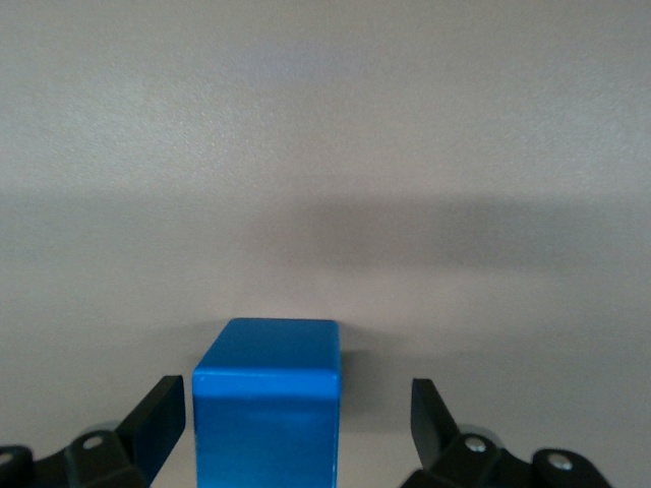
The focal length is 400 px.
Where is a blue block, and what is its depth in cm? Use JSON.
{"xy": [268, 380], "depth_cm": 12.6}
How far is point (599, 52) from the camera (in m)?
0.153
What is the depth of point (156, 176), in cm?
16.4
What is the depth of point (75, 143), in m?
0.162
